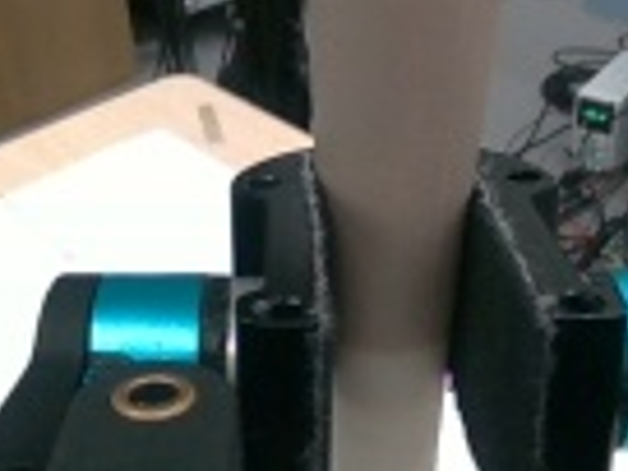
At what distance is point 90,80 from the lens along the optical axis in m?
2.240

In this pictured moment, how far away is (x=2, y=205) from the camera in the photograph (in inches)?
26.86

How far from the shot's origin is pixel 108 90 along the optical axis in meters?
2.277

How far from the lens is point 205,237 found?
634 mm

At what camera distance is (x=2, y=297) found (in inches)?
23.53

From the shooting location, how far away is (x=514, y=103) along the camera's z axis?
2.139m

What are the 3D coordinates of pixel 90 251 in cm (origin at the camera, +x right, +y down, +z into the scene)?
(-14.1, 1.0, 63.0)

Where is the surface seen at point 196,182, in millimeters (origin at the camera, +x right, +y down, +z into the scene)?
(-81, -37, 687)

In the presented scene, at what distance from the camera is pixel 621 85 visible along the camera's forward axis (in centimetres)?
180.8

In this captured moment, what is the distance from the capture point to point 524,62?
2.285 m

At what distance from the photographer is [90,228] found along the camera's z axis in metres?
0.650

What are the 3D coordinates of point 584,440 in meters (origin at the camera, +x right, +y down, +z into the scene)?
(0.021, 0.016, 0.078)
